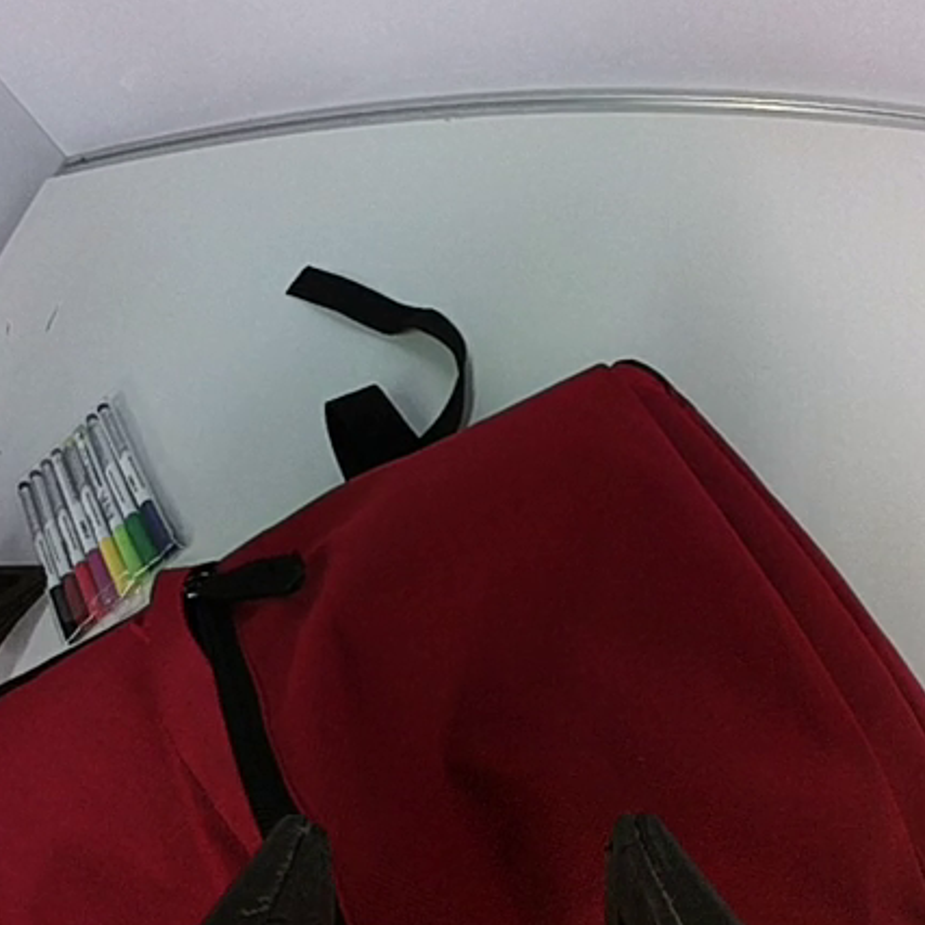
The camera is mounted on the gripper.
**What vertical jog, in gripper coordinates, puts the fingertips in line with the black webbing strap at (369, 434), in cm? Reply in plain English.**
The gripper's vertical error to the black webbing strap at (369, 434), expressed in its own frame, is 6.5 centimetres down.

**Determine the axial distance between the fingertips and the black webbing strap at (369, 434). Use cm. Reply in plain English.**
Moving straight along its axis, the tool tip reaches the level of the black webbing strap at (369, 434) after 28.6 centimetres.

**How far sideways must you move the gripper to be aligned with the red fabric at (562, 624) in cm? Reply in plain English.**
Relative to the jaws, the side-to-side position of the red fabric at (562, 624) is 2.2 centimetres to the right.

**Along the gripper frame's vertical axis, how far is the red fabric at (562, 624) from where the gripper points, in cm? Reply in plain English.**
For the arm to point straight at the red fabric at (562, 624), its up/down shift in the end effector's frame is 4.5 centimetres down.

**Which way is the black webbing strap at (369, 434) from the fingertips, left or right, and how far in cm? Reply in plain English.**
The left-right offset of the black webbing strap at (369, 434) with respect to the end effector is 5.6 centimetres to the left.

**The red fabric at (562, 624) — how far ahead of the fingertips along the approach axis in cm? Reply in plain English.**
Projected onto the approach axis, the distance from the fingertips to the red fabric at (562, 624) comes to 10.6 centimetres.

